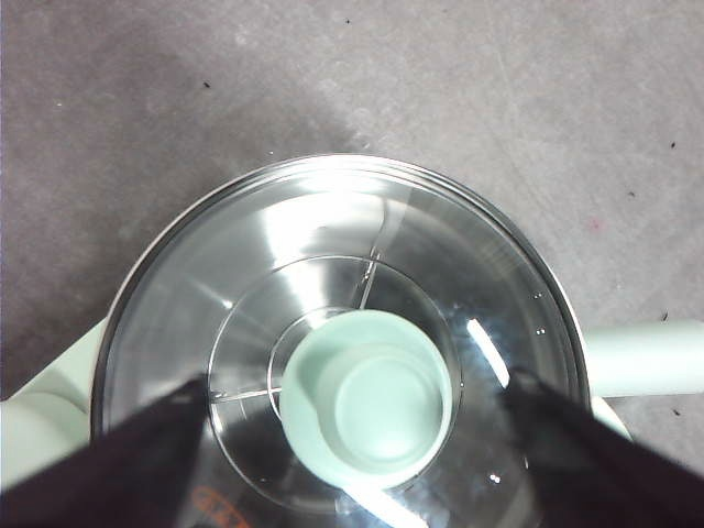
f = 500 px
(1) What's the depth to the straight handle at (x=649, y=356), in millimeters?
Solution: The camera is 203 mm from the straight handle at (x=649, y=356).
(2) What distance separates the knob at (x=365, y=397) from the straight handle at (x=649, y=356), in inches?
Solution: That's roughly 5.7 in.
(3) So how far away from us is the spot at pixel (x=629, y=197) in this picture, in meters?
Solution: 0.347 m, roughly.
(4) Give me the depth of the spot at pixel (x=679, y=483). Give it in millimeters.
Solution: I'd estimate 72 mm.
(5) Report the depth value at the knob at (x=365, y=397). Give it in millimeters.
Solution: The camera is 117 mm from the knob at (x=365, y=397).
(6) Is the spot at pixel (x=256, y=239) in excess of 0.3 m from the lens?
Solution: No
